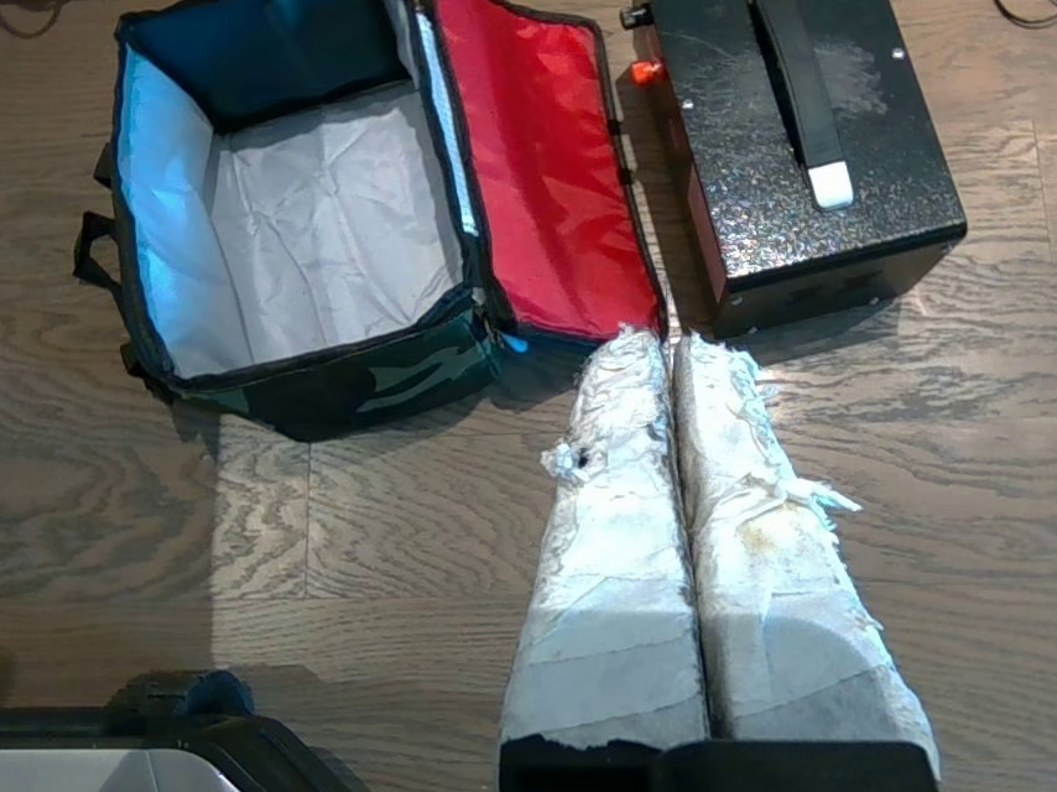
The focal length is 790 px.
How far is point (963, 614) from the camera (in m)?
0.580
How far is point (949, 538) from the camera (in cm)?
59.0
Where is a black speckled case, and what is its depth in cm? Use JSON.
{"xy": [801, 261], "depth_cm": 49.3}
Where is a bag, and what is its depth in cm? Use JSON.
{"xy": [373, 224], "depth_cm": 65.3}
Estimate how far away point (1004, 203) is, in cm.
63.3
